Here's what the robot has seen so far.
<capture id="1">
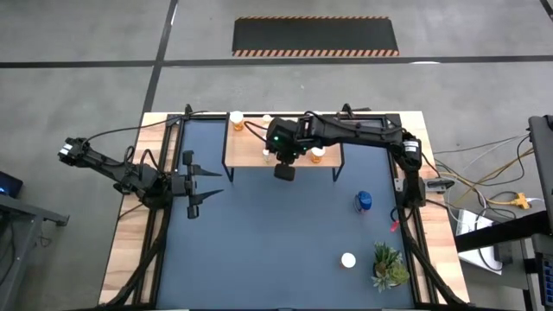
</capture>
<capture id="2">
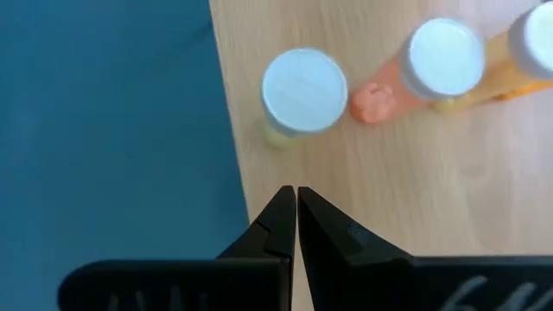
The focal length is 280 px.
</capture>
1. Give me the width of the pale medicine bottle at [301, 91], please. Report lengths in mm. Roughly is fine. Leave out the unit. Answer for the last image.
27
